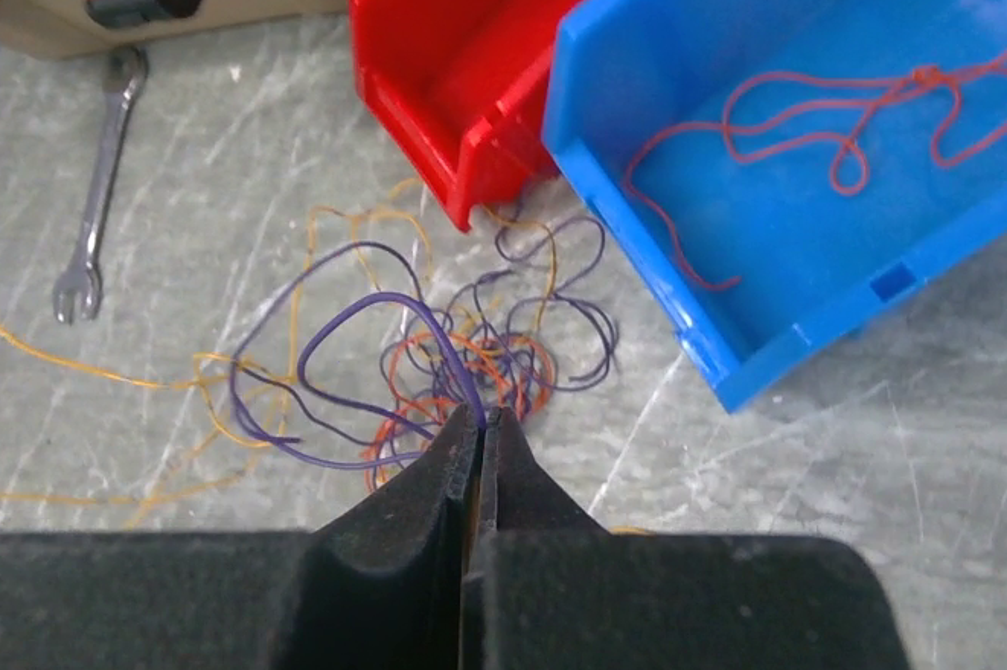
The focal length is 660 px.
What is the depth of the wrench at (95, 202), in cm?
53.4
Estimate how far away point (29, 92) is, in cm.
59.1
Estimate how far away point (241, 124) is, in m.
0.473
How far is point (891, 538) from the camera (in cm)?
28.1
